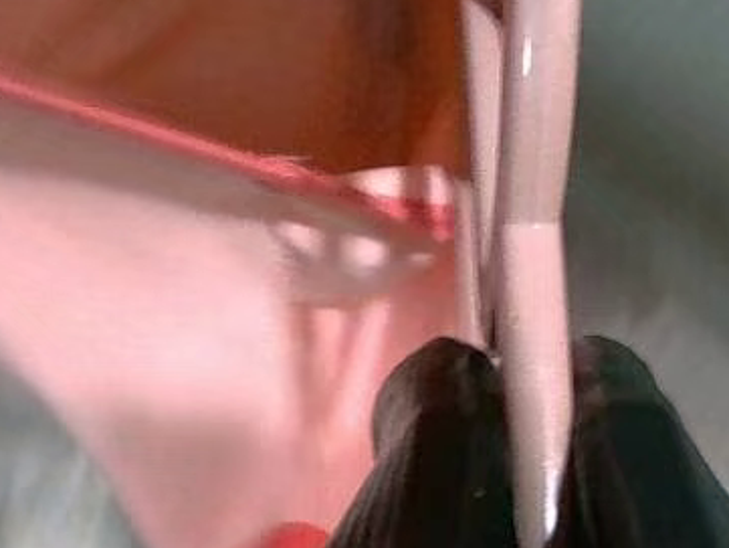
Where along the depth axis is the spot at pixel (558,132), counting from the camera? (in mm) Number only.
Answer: 75
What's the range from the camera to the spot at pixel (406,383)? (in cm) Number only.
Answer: 8.2
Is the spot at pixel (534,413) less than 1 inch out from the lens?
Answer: no
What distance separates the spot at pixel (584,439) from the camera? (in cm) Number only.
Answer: 6.8
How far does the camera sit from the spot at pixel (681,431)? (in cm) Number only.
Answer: 6.9
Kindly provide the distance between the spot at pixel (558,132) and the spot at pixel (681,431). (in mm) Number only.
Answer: 30
